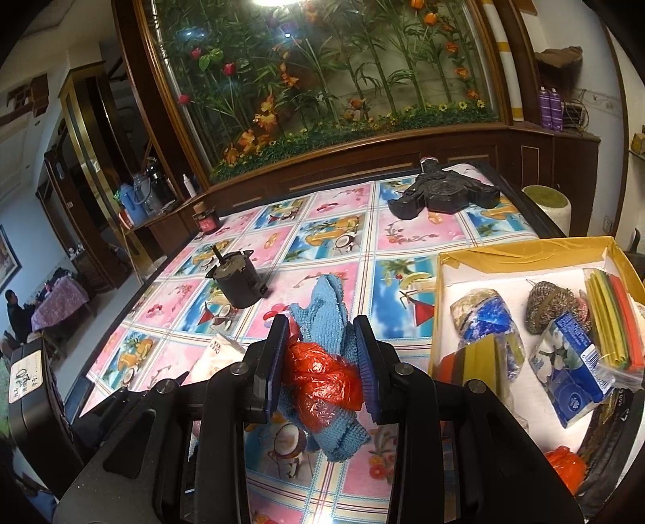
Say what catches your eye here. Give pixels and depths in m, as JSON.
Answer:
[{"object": "box", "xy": [520, 246], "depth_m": 0.189}, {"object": "red plastic bag", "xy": [323, 375], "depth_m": 0.089}, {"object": "blue cloth", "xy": [327, 306], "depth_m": 0.111}]

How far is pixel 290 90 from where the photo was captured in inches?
41.09

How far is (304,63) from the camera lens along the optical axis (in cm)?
93.9

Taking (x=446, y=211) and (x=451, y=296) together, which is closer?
(x=451, y=296)

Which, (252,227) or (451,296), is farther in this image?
(252,227)

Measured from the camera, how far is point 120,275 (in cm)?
279.3

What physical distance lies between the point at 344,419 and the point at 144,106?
1903 millimetres

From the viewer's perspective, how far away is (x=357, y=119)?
1095 millimetres

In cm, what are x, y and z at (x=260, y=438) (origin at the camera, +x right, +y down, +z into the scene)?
(-5.2, 15.4, 17.5)

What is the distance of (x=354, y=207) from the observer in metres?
0.467

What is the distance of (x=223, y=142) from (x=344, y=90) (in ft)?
2.557

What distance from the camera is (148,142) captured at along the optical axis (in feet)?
5.045

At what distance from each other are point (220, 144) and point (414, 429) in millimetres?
1626

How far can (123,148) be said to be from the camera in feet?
5.142

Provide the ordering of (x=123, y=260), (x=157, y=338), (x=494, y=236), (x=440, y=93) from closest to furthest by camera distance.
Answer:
1. (x=494, y=236)
2. (x=157, y=338)
3. (x=440, y=93)
4. (x=123, y=260)

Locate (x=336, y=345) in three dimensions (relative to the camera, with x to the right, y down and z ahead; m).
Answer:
(0.007, 0.034, 0.099)

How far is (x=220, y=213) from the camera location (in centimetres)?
76.3

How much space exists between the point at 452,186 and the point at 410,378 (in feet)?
1.255
